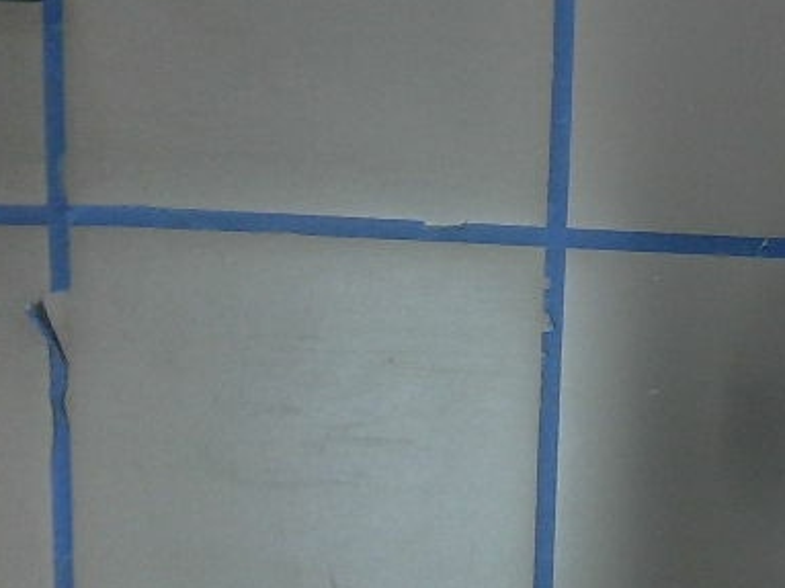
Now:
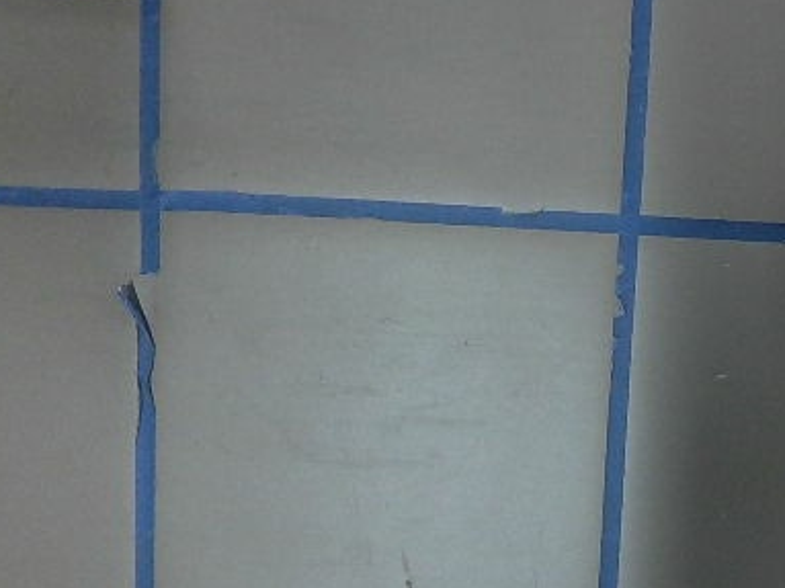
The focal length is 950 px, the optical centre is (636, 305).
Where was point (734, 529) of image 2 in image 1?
[669, 547]
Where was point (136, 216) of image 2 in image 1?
[43, 231]
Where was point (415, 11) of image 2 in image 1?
[330, 17]
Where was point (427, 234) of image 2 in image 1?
[347, 249]
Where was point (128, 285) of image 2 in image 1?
[37, 303]
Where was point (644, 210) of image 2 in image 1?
[571, 222]
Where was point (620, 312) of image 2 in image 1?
[548, 327]
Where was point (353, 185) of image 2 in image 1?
[270, 199]
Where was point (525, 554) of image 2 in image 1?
[455, 574]
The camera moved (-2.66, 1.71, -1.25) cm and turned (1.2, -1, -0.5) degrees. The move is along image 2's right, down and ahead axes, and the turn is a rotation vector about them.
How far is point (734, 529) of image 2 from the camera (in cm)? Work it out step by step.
Match in image 1: (669, 547)
Lens distortion: small
Corrected for the turn = (669, 547) rotated by (-1.2, 1, 0.5) degrees = (684, 569)
Disparity in x = 684 - 734 = -50 px
Pixels from centre = 684 - 636 = 48 px
Depth = (focal length * move right - pixels from centre * move ahead) / disparity = (950 * (-2.66) - 48 * (-1.25)) / (-50) = (-2527 - (-60)) / (-50) = -2467 / (-50) = 49.3 cm
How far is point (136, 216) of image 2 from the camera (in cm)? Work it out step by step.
Match in image 1: (43, 231)
Lens distortion: small
Corrected for the turn = (43, 231) rotated by (-1.2, 1, 0.5) degrees = (67, 247)
Disparity in x = 67 - 136 = -69 px
Pixels from centre = 67 - 636 = -569 px
Depth = (focal length * move right - pixels from centre * move ahead) / disparity = (950 * (-2.66) - (-569) * (-1.25)) / (-69) = (-2527 - 711.25) / (-69) = -3238.25 / (-69) = 46.9 cm
